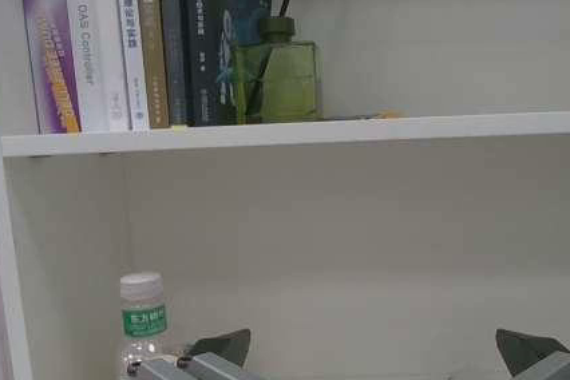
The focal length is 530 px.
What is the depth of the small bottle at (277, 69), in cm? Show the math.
Real size ≈ 9.0 cm
Opposite edges: (233, 73), (316, 67)
Size in the image = √((316 - 233)² + (73 - 67)²) = 83 px
Depth = focal length × real size / size in the image = 530 × 9.0 / 83 = 57.5 cm
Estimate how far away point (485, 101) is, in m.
0.685
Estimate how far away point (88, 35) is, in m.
0.508
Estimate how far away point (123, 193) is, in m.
0.709
